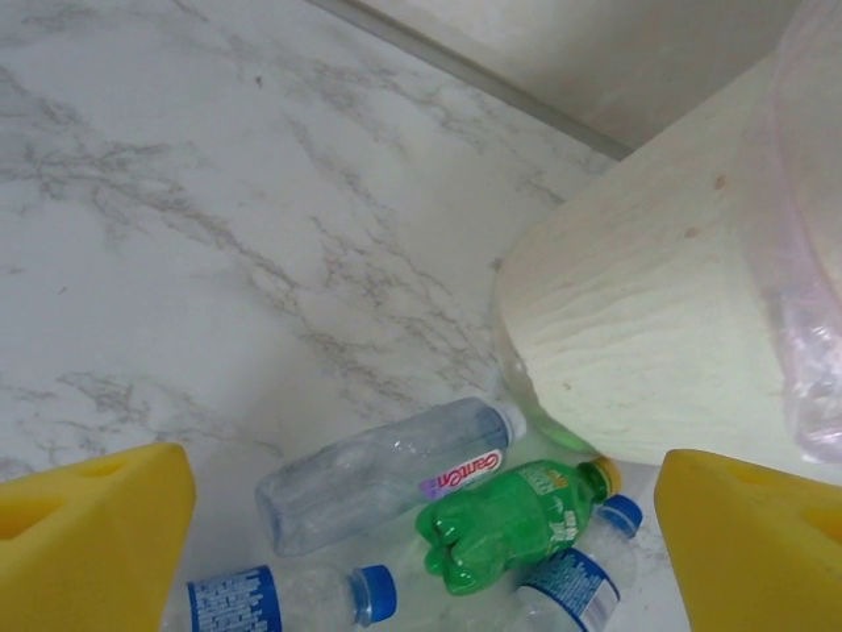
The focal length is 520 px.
Let's figure out how wide the green bottle at (513,520) is. (Unit: inches) Answer in JSON.
Answer: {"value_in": 2}
For the green bottle at (513,520) and the translucent pinkish liner at (803,263), whose distance to the camera is larger? Answer in JSON.
Answer: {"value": "green bottle"}
